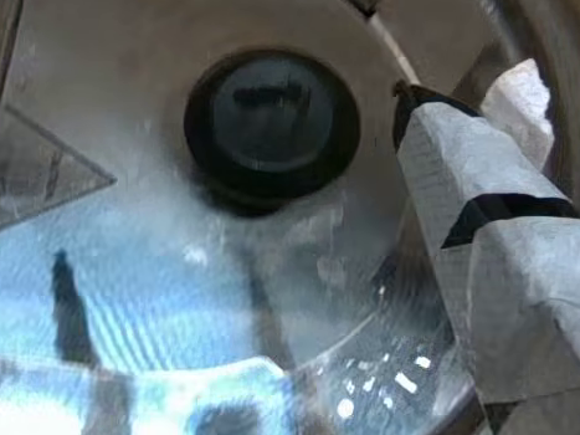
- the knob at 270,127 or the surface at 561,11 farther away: surface at 561,11
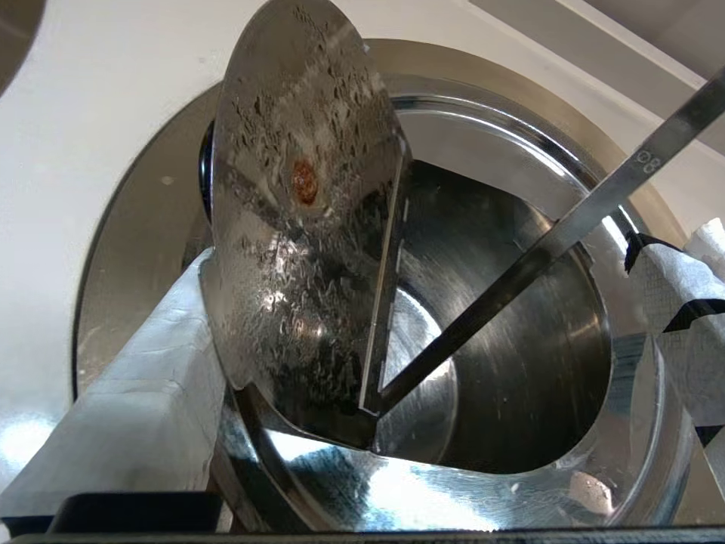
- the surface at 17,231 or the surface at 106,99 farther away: surface at 106,99
